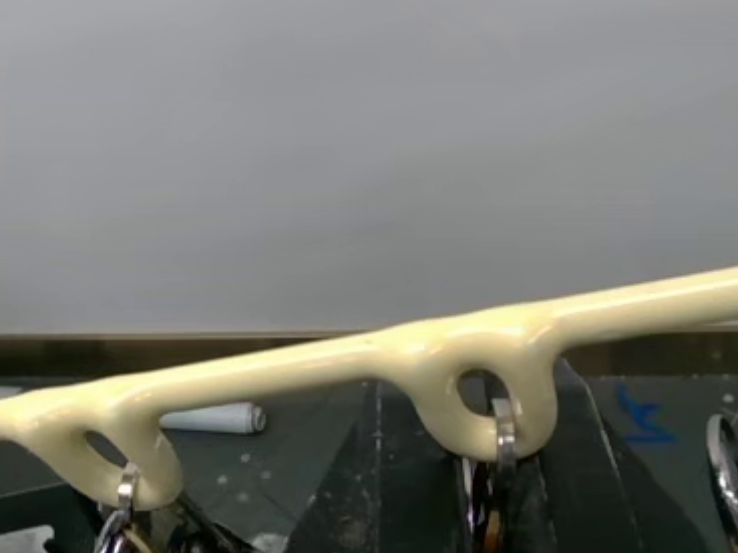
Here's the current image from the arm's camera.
Measured from the camera, point (354, 354) is 7 centimetres away.
Along the camera's viewing axis, point (493, 423) is 7 centimetres out.
The camera's distance to point (497, 314) comes out to 7 centimetres.
From the viewpoint of this photo, point (688, 539) is 6 centimetres away.
Point (493, 326) lies at roughly 7 centimetres from the camera.
Along the camera's viewing axis, point (503, 447) is 7 centimetres out.
As the crow flies, point (493, 326) to point (493, 423) is 1 centimetre.
The estimated depth of point (401, 479) from the camera is 7 centimetres.
